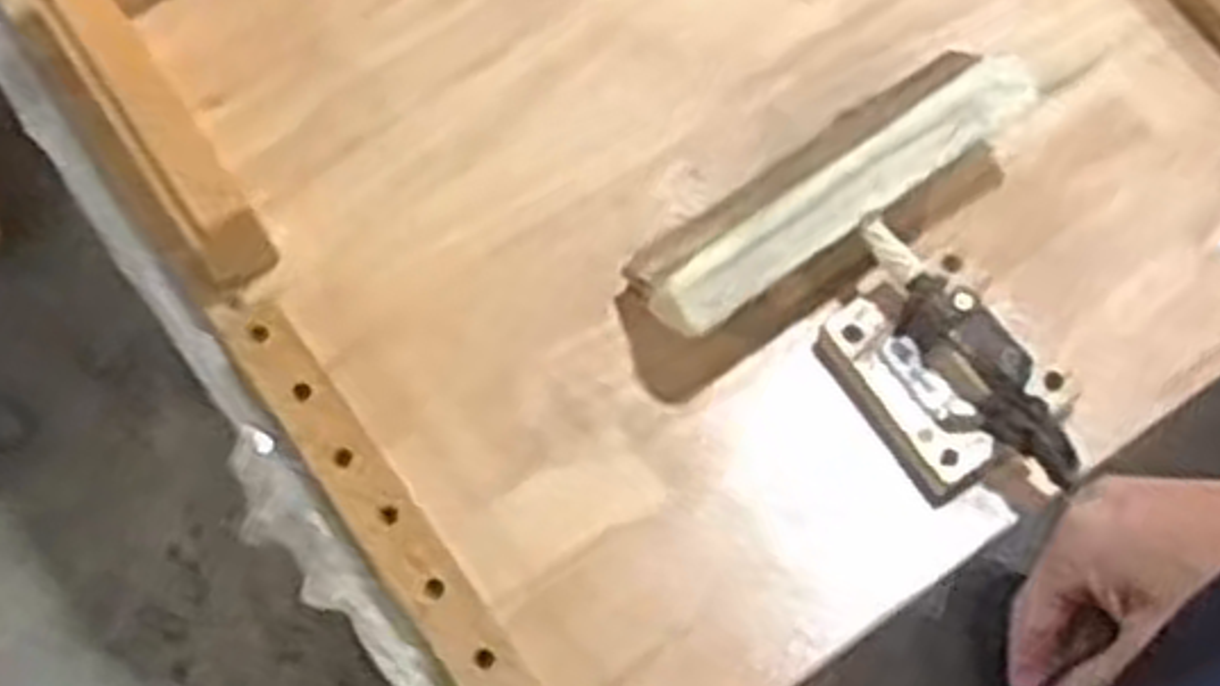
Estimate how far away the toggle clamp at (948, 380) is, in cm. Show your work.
Edges: (860, 232), (1085, 475)
Real size: about 15.8 cm
Size in the image = sqrt((1085 - 860)^2 + (475 - 232)^2) = 331 px
Focal length: about 1630 px
Depth = focal length * real size / size in the image = 1630 * 15.8 / 331 = 77.8 cm
